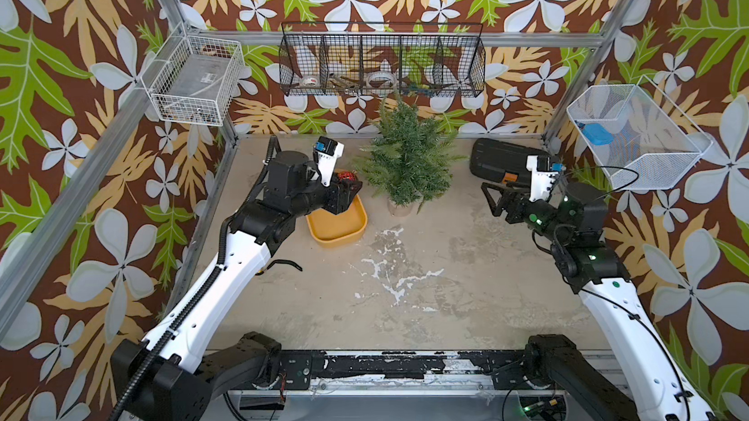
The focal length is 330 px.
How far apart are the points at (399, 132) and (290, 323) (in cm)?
54.5
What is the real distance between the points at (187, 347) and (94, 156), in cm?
44.4
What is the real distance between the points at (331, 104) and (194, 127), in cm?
44.3
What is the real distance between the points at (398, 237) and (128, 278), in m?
0.661
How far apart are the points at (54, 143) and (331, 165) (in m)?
0.468
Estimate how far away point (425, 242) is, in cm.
96.2
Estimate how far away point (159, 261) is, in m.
0.852
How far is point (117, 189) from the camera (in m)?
0.708
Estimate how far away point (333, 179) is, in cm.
64.9
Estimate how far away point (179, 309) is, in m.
0.428
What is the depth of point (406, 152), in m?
0.810
